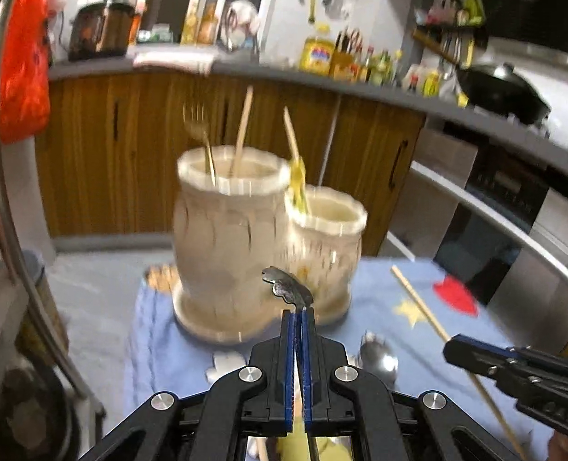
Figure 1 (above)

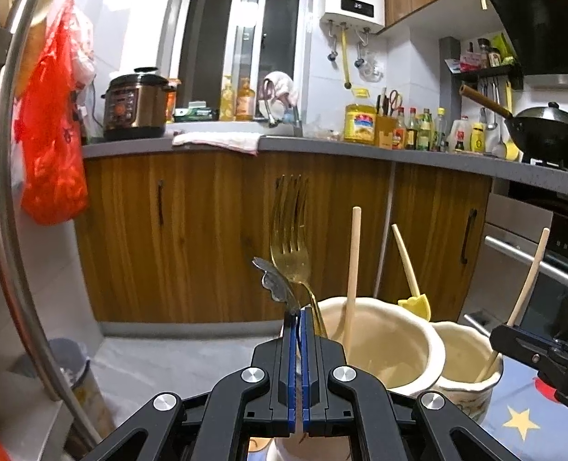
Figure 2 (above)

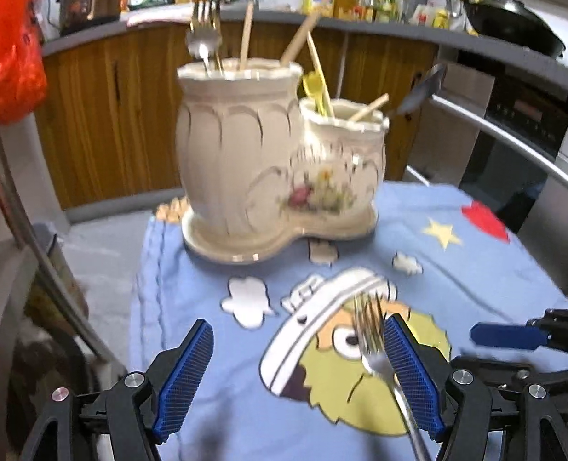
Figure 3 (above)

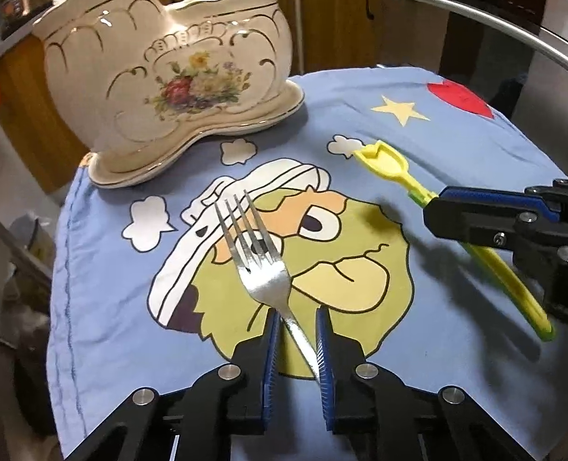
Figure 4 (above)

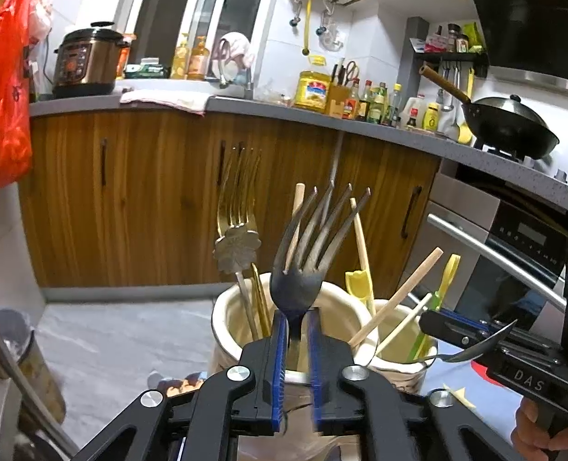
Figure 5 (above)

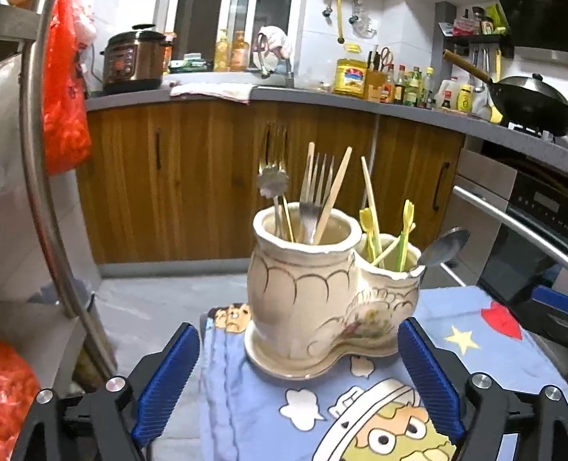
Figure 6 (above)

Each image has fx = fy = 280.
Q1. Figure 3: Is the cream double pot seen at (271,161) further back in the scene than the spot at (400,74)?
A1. No

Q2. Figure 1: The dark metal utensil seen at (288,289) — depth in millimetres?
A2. The depth at the dark metal utensil seen at (288,289) is 128 mm.

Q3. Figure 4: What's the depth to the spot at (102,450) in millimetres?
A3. The distance from the camera to the spot at (102,450) comes out to 44 mm.

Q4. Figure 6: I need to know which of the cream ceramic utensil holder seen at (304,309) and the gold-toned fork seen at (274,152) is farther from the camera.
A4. From the camera's viewpoint, the farther of the cream ceramic utensil holder seen at (304,309) and the gold-toned fork seen at (274,152) is the gold-toned fork.

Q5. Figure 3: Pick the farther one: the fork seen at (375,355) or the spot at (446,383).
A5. Seen from the camera, of the fork seen at (375,355) and the spot at (446,383) the further one is the fork seen at (375,355).

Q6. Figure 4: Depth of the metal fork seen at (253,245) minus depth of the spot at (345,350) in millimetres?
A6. The range offset of the metal fork seen at (253,245) beyond the spot at (345,350) is 66 mm.

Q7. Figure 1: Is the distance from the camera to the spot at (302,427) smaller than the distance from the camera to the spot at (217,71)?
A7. Yes

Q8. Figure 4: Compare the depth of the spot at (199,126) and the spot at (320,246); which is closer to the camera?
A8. Between the spot at (199,126) and the spot at (320,246), the lens is nearest to the spot at (320,246).

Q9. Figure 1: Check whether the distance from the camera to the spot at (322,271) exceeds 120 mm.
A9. Yes

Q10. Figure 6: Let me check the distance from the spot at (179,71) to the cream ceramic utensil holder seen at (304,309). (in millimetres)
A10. Straight-line distance, the spot at (179,71) to the cream ceramic utensil holder seen at (304,309): 1543 mm.

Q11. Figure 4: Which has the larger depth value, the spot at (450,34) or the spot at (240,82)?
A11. Of the spot at (450,34) and the spot at (240,82), the one sitting further away is the spot at (450,34).

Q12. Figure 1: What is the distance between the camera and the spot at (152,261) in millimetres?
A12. Along the camera's viewing axis, the spot at (152,261) is 1097 mm out.

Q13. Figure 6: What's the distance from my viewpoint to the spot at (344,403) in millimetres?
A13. The spot at (344,403) has a depth from the camera of 229 mm.

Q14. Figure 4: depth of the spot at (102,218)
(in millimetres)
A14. The spot at (102,218) appears at a camera distance of 180 mm.

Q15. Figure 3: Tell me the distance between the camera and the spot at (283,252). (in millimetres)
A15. In camera coordinates, the spot at (283,252) has a depth of 252 mm.

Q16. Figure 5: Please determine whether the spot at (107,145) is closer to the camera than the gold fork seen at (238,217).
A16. No

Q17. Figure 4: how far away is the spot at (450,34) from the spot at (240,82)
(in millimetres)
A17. The vector from the spot at (240,82) to the spot at (450,34) has a length of 502 mm.

